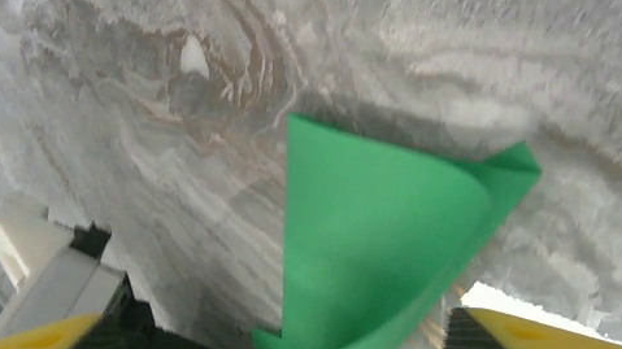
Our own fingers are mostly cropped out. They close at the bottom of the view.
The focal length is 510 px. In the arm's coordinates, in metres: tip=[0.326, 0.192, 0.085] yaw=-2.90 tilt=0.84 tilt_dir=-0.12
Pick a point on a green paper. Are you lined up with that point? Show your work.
Green paper: at (387, 221)
Spot straight below the gripper: (463, 238)
Offset right in the image ≈ -0.025 m
Offset up in the image ≈ -0.001 m
Image right, in the arm's axes = (cos(yaw), sin(yaw)) = (cos(-2.90), sin(-2.90)) = (-0.971, -0.239)
Image up, in the arm's axes = (-sin(yaw), cos(yaw)) = (0.239, -0.971)
Move = offset right · image right + offset up · image up = -0.025 · (-0.971, -0.239) + (-0.001) · (0.239, -0.971) = (0.024, 0.007) m
Goal = tip + move = (0.326, 0.192) + (0.024, 0.007) = (0.350, 0.199) m
Length of the move = √(0.024² + 0.007²) = 0.025 m
Lined up (within 0.02 m)? 0.025 ≥ 0.02, so no
